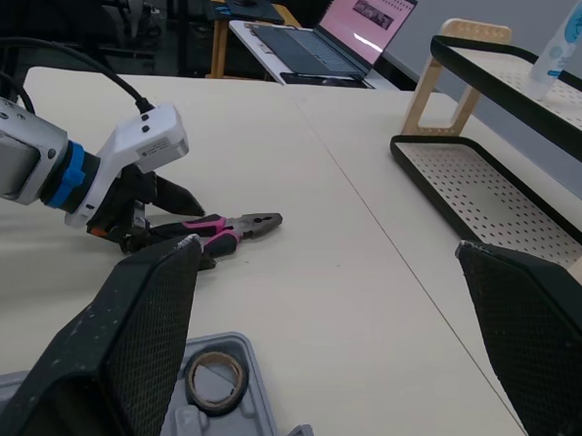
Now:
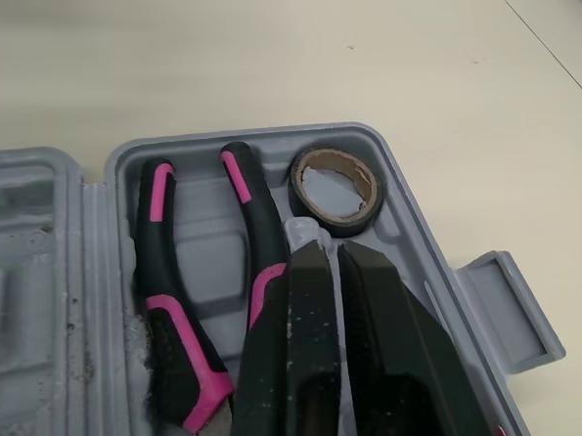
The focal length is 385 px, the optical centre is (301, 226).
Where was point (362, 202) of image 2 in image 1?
[233, 388]
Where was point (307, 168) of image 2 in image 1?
[198, 366]
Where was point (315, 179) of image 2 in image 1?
[203, 373]
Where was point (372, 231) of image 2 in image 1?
[238, 409]
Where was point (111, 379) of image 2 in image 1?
out of view
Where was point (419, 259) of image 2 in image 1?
[263, 430]
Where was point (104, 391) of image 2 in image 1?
out of view
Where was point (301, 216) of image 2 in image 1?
[188, 404]
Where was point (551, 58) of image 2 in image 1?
[397, 253]
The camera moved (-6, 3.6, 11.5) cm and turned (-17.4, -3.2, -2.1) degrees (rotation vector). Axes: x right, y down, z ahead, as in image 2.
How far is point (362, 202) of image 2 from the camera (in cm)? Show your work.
In image 1: (233, 388)
Lens distortion: small
Without the rotation = (233, 388) rotated by (17.4, 3.2, 2.1) degrees = (256, 260)
Parallax in x = 256 − 362 = -106 px
Pixels from centre = 256 − 301 = -45 px
Depth = (focal length × move right − pixels from centre × move ahead) / parallax = (385 × (-6) − (-45) × 11.5) / (-106) = (-2310 − (-517.5)) / (-106) = -1792.5 / (-106) = 16.9 cm
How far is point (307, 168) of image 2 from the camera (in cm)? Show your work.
In image 1: (198, 366)
Lens distortion: small
Without the rotation = (198, 366) rotated by (17.4, 3.2, 2.1) degrees = (223, 239)
Parallax in x = 223 − 307 = -84 px
Pixels from centre = 223 − 301 = -78 px
Depth = (focal length × move right − pixels from centre × move ahead) / parallax = (385 × (-6) − (-78) × 11.5) / (-84) = (-2310 − (-897)) / (-84) = -1413 / (-84) = 16.8 cm
